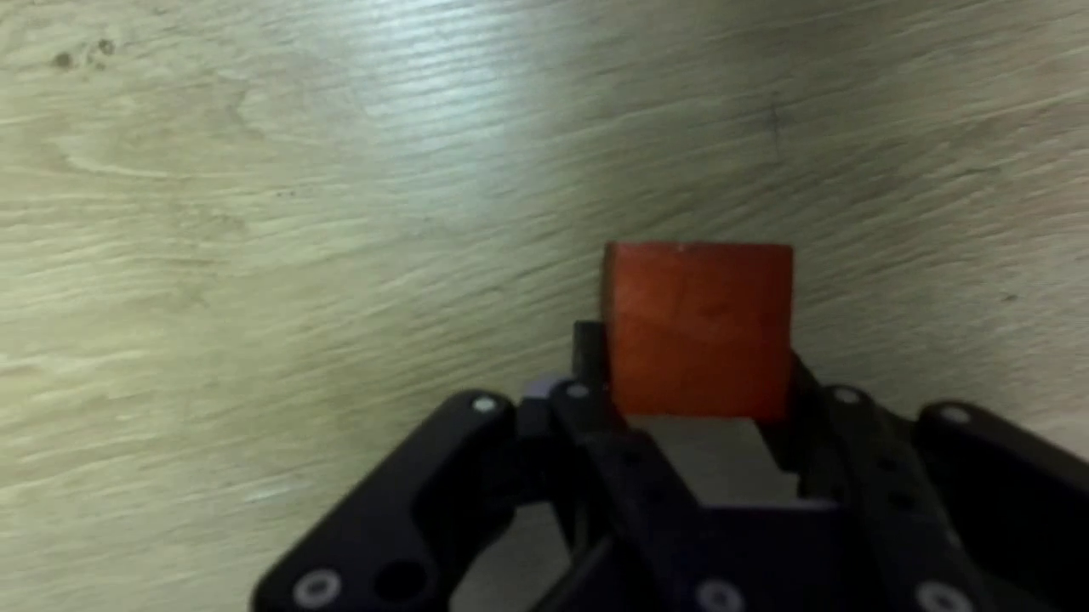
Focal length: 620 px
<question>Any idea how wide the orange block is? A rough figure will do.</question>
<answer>About 4 cm</answer>
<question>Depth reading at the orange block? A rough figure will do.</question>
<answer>About 14 cm</answer>
